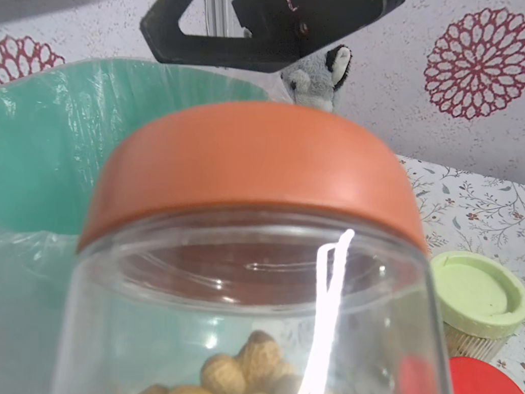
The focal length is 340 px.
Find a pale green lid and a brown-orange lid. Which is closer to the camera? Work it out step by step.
Pale green lid: at (482, 295), depth: about 28.8 cm
Brown-orange lid: at (228, 154), depth: about 5.6 cm
Compare the depths: 5.6 < 28.8
Closer: brown-orange lid
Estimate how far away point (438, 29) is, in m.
0.59
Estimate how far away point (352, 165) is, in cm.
5.9
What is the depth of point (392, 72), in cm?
66.2
